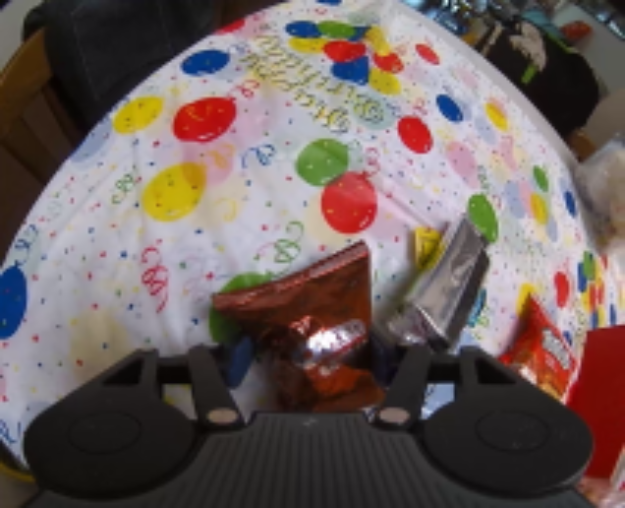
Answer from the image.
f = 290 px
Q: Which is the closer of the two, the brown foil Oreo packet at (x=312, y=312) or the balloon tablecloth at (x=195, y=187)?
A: The brown foil Oreo packet.
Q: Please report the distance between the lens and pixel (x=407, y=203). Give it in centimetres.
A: 22.1 cm.
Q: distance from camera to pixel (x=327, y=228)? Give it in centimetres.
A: 19.6 cm.
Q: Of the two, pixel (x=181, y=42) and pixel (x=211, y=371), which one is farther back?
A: Pixel (x=181, y=42).
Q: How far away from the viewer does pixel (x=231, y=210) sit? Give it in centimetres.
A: 18.3 cm.
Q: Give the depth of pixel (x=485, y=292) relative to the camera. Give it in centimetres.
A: 21.6 cm.
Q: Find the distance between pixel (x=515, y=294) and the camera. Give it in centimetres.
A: 23.4 cm.
